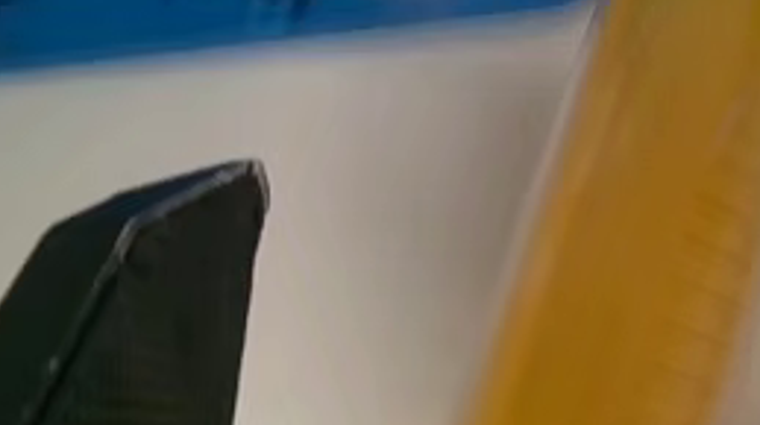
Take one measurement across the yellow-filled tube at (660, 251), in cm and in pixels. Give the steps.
Real size ≈ 2.8 cm
Edge pixels: (537, 212), (757, 283)
Size in the image = √((757 − 537)² + (283 − 212)²) = 231 px
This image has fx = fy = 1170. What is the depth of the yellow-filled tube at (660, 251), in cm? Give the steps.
Depth = focal length × real size ÷ size in the image = 1170 × 2.8 ÷ 231 = 14.2 cm
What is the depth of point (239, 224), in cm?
9.7
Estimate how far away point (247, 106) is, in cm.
17.9
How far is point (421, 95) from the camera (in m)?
0.173
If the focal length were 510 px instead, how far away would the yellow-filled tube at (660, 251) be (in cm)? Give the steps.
Depth = focal length × real size ÷ size in the image = 510 × 2.8 ÷ 231 = 6.2 cm
